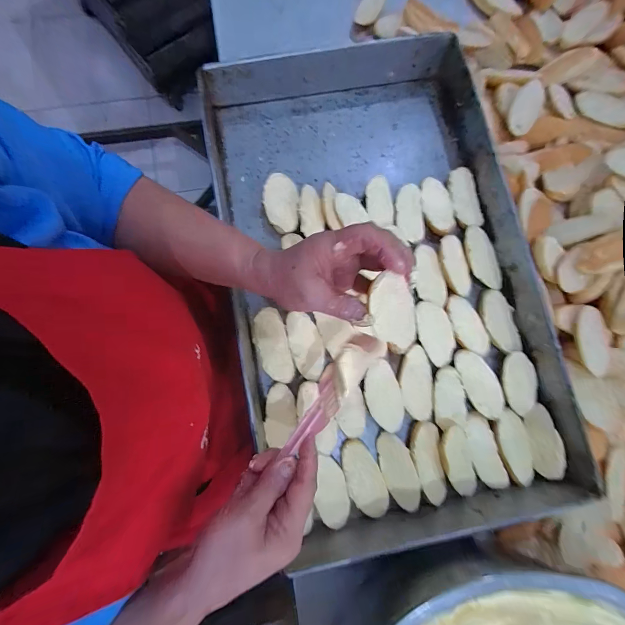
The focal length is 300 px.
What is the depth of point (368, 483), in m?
0.361
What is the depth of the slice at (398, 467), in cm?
35.8
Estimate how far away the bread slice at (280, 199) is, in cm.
41.5
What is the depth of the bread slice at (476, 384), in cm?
37.8
